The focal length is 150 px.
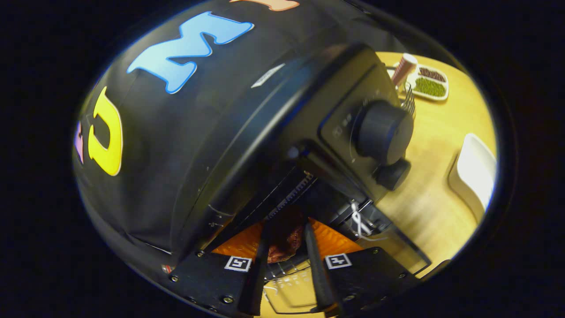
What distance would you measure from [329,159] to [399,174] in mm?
73

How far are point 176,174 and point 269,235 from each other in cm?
42.0

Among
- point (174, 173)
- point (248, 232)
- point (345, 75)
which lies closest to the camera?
point (345, 75)

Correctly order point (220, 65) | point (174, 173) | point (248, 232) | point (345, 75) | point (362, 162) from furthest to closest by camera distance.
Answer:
point (174, 173) → point (220, 65) → point (248, 232) → point (362, 162) → point (345, 75)

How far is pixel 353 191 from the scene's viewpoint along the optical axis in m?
0.091

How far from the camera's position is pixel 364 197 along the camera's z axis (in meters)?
0.110

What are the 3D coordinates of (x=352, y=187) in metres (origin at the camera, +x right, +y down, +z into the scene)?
(0.045, 0.019, 0.085)

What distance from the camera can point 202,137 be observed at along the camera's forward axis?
33.4 cm

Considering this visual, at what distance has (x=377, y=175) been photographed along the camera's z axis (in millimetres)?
93

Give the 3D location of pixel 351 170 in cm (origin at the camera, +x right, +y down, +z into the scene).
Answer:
(3.7, 0.5, 7.1)

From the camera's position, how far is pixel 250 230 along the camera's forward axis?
0.336 ft

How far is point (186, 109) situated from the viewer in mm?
285

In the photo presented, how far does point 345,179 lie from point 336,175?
1.0cm

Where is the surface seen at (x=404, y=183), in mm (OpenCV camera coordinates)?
(165, 34, 139)

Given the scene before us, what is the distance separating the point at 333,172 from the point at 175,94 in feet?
1.383

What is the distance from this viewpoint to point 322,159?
0.199 ft

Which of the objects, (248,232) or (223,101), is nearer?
(248,232)

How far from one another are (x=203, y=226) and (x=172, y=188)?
442mm

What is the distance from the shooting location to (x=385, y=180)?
0.296 ft

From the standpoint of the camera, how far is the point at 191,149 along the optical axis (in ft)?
1.105

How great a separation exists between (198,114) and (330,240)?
0.396 metres

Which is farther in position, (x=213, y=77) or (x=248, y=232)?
(x=213, y=77)
